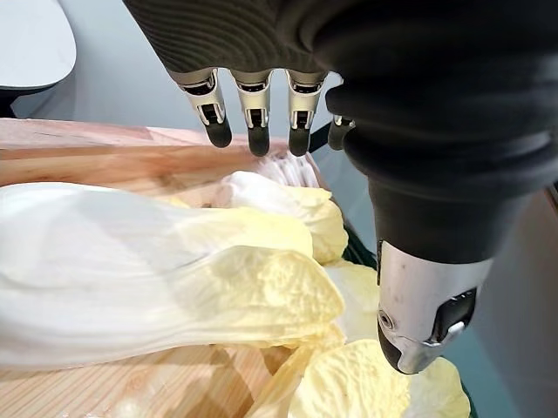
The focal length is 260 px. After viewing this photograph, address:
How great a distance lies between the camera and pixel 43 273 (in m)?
0.07

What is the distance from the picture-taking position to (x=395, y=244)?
6.8 centimetres

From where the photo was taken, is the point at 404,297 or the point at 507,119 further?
the point at 404,297

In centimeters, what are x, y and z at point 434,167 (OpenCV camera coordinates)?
(2.8, -0.9, 5.0)

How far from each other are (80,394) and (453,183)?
156 mm

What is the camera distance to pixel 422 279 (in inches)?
2.67

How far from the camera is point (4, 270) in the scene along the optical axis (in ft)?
0.23

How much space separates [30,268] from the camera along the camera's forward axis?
7.4cm

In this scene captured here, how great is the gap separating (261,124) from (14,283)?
13.8 centimetres

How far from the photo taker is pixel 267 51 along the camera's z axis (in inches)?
3.12

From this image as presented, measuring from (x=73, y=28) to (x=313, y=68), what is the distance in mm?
810

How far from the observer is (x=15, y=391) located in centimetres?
9.5

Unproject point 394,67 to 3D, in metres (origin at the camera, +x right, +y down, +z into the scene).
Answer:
(0.019, -0.026, 0.046)

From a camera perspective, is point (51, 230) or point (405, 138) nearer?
point (405, 138)

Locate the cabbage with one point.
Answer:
(174,288)

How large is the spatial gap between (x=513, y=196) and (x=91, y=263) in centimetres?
11.4

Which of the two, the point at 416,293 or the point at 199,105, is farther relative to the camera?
the point at 199,105

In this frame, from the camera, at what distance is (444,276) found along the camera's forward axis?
6.6 cm
